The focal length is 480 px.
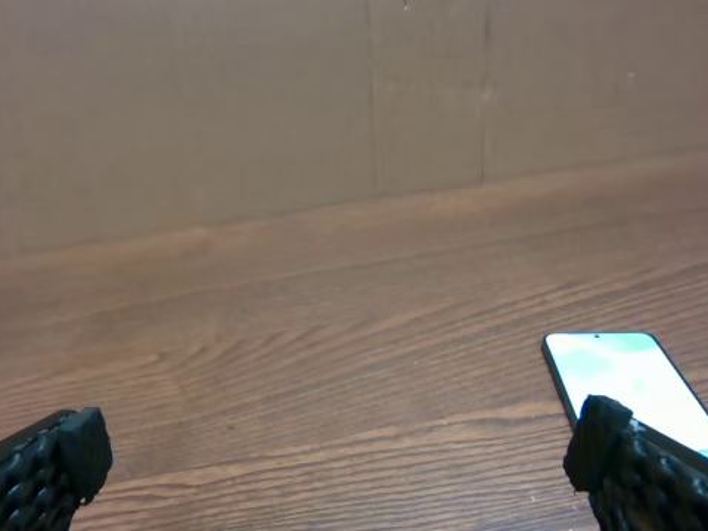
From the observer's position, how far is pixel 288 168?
59.0 centimetres

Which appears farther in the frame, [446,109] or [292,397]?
[446,109]

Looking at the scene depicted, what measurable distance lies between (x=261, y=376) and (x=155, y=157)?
1.090 feet

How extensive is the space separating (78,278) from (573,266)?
0.507 meters

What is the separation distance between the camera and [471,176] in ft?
2.122

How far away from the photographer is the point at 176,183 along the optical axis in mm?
568

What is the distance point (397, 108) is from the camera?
587 mm

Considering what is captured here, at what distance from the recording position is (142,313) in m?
0.436

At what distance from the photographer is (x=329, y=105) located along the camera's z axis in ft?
1.863

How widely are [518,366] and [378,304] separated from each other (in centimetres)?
12.9

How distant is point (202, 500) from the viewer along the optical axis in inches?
10.52

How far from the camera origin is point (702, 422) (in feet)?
0.943

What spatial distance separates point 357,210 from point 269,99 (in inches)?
6.68

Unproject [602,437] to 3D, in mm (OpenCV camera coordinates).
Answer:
(44, 31, 88)

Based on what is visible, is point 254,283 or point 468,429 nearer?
point 468,429

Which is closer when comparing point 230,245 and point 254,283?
point 254,283

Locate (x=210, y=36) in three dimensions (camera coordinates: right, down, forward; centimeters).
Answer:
(-15.6, -24.9, 50.8)

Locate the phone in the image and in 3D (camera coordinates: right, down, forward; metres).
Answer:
[639, 391], at (0.178, 0.079, 0.310)
